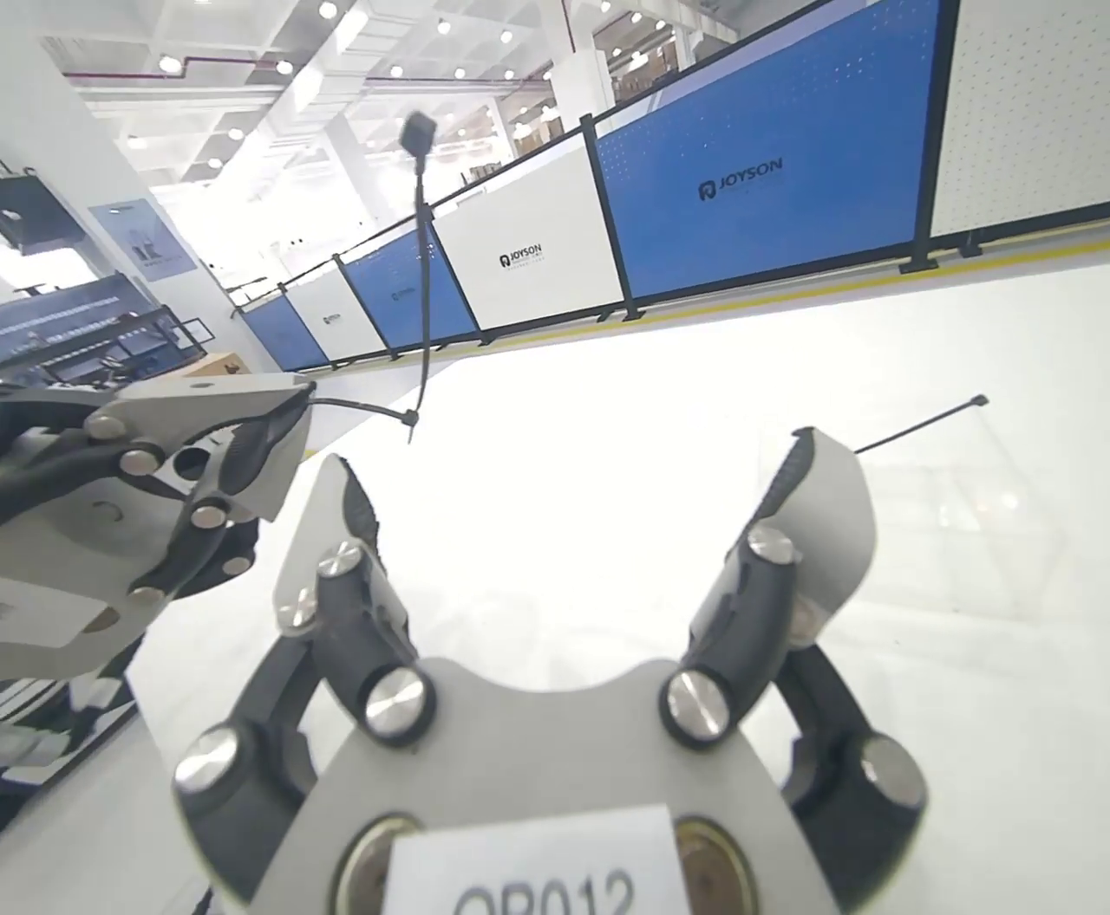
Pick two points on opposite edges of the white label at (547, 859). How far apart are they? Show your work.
Actual span: about 3.2 cm
Edges: (389, 859), (679, 859)
Apparent span = 679 - 389 = 290 px
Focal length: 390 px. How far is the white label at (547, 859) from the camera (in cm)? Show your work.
Depth = focal length * actual span / apparent span = 390 * 3.2 / 290 = 4.3 cm
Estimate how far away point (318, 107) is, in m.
4.02
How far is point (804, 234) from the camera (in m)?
1.46
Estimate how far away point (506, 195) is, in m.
2.12
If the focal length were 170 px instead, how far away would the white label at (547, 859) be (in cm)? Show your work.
Depth = focal length * actual span / apparent span = 170 * 3.2 / 290 = 1.9 cm
